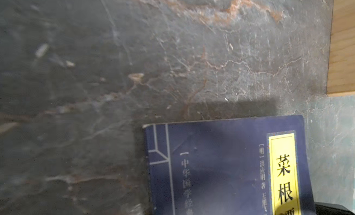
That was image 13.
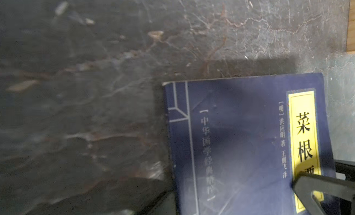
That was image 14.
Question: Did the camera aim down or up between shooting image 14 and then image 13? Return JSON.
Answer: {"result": "up"}

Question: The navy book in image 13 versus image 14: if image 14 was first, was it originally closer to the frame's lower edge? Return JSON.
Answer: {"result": "no"}

